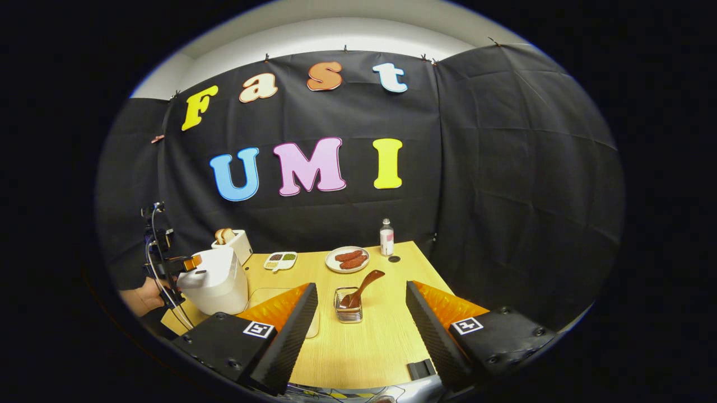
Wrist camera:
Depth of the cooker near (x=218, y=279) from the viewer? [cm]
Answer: 37.9
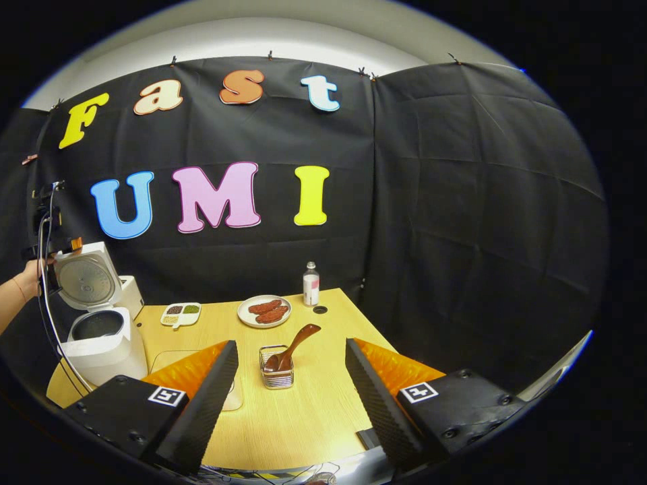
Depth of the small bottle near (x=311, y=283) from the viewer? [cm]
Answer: 76.1
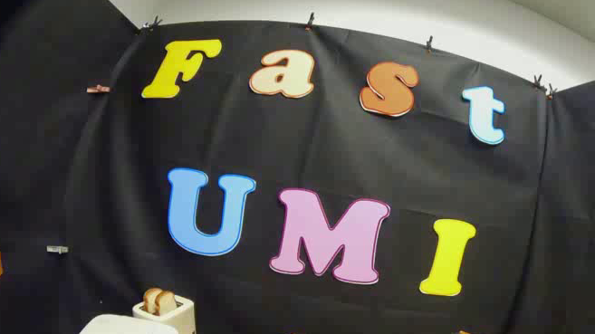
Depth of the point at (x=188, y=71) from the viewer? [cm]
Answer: 109.5
